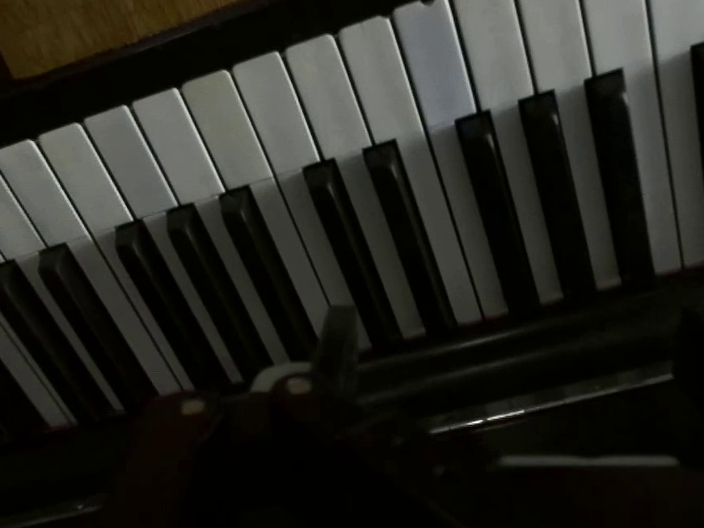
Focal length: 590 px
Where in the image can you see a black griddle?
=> Black griddle not visible
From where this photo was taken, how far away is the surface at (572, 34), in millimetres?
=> 224
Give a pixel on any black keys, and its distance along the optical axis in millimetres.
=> (498, 212), 253 millimetres
